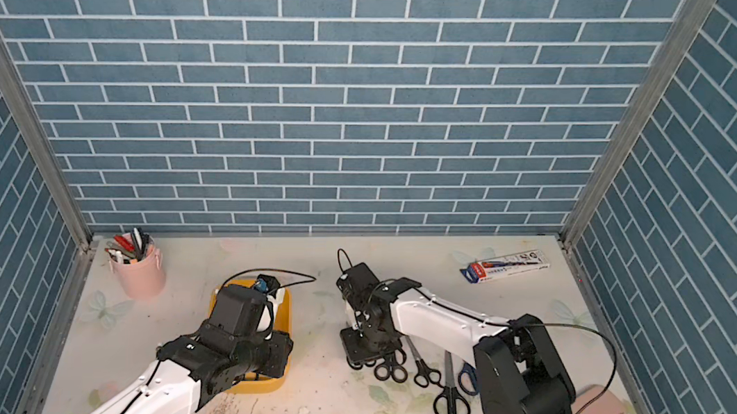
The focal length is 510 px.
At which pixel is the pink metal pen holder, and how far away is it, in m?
(144, 280), 1.092 m
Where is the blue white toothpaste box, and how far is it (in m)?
(512, 264), 1.162 m
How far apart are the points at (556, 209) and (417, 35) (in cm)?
58.0
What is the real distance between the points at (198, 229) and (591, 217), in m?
0.941
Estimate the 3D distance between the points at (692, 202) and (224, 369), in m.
0.849
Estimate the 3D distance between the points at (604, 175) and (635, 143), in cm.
9.7
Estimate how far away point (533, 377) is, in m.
0.606
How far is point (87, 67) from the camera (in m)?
0.942
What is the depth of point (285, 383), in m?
0.982
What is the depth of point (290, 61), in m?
0.935
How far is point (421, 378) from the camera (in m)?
0.995
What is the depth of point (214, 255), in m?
1.202
